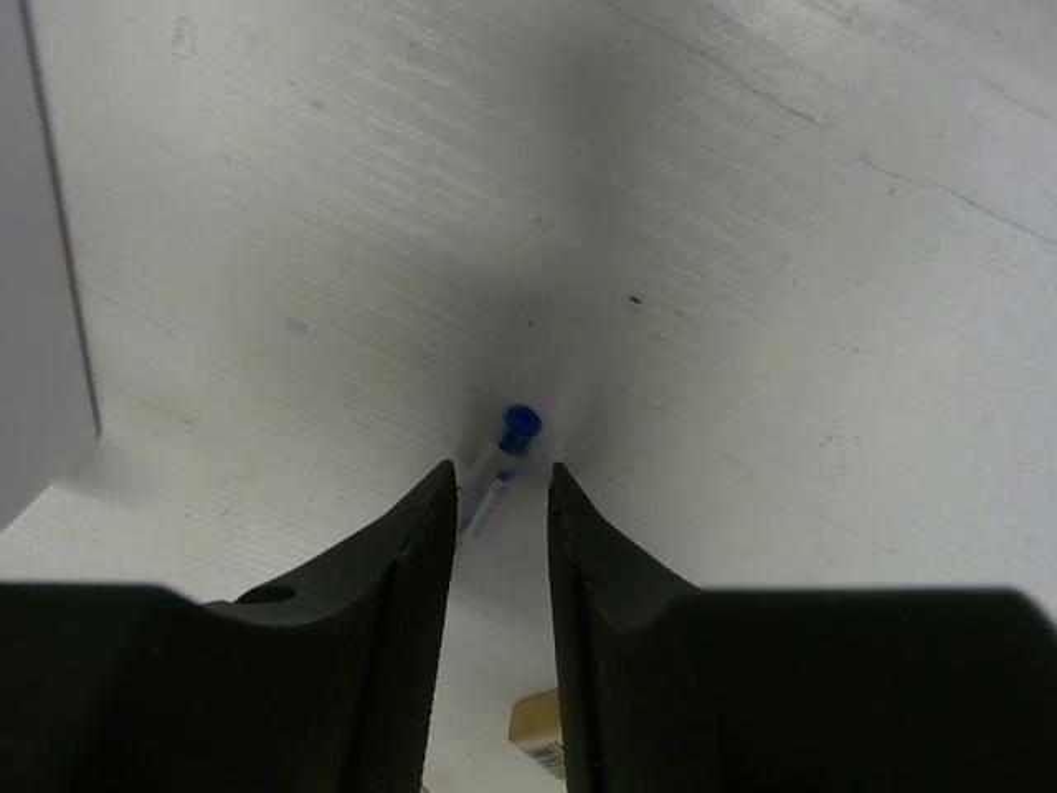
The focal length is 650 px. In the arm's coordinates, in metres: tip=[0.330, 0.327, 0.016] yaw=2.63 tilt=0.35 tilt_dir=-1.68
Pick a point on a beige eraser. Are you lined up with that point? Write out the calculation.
Beige eraser: at (537, 721)
Where the gripper would land: (503, 472)
Gap right in the image ≈ 0.009 m
Gap up in the image ≈ -0.092 m
Image right, in the arm's axes = (cos(yaw), sin(yaw)) = (cos(2.63), sin(2.63)) = (-0.872, 0.490)
Image up, in the arm's axes = (-sin(yaw), cos(yaw)) = (-0.490, -0.872)
Move = gap right × image right + gap up × image up = 0.009 × (-0.872, 0.490) + (-0.092) × (-0.490, -0.872) = (0.037, 0.085) m
New position = tip + move = (0.330, 0.327) + (0.037, 0.085) = (0.367, 0.412) m
Distance to move = √(0.037² + 0.085²) = 0.093 m
Lined up (within 0.02 m)? 0.093 ≥ 0.02, so no
